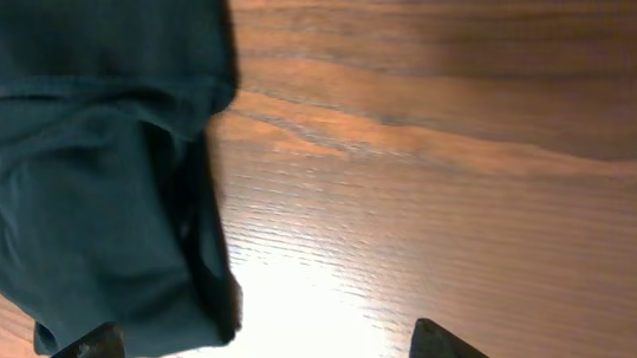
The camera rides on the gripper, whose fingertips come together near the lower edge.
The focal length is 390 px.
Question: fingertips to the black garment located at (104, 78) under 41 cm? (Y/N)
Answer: Y

